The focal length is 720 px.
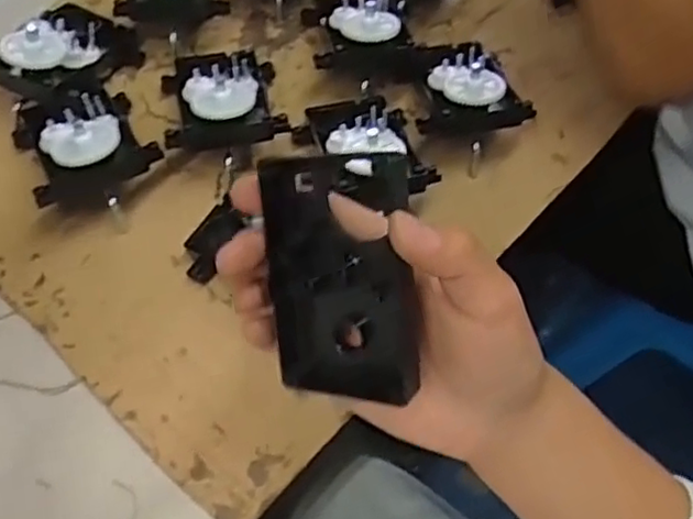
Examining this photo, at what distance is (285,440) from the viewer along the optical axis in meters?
0.42

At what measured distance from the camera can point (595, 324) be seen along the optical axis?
1002 millimetres

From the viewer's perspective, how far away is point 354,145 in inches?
18.63

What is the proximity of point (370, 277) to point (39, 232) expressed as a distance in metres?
0.28

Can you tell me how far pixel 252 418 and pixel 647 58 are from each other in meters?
0.34

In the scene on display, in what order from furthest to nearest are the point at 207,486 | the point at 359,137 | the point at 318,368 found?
1. the point at 359,137
2. the point at 207,486
3. the point at 318,368

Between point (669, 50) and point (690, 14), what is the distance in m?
0.02

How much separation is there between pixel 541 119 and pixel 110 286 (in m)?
0.34

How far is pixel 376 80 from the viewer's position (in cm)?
56.8

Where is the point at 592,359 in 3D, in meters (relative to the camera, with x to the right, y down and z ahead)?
(0.347, 0.141, 1.018)

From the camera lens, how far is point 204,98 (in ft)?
1.58

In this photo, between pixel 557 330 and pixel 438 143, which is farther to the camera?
pixel 557 330

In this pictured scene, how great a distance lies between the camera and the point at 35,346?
44.5cm

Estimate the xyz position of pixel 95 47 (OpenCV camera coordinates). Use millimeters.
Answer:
(-187, -157, 535)

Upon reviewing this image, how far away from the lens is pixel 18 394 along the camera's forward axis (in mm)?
429

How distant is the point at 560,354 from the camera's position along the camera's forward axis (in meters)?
1.09

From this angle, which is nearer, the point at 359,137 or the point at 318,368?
the point at 318,368

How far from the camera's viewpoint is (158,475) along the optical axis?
0.41 metres

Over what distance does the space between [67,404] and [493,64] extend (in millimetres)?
382

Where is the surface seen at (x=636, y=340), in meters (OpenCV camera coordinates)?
(0.361, 0.101, 0.898)

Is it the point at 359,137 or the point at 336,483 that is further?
the point at 336,483

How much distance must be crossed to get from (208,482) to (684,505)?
0.819 ft

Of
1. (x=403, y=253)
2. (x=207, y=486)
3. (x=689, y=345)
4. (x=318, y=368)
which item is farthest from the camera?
(x=689, y=345)
